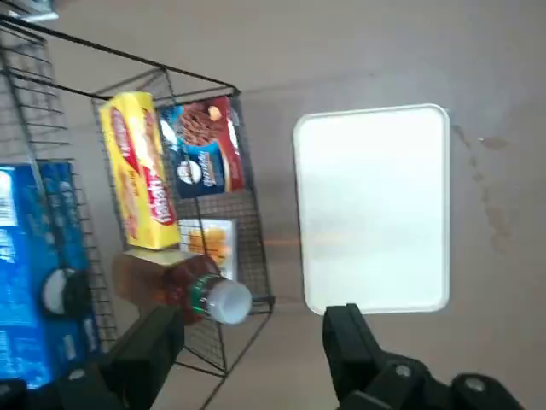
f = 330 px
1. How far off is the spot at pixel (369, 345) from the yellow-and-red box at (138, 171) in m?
0.378m
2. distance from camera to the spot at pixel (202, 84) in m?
0.598m
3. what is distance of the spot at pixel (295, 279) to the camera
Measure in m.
0.645m
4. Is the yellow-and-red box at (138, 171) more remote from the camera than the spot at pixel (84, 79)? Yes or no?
no
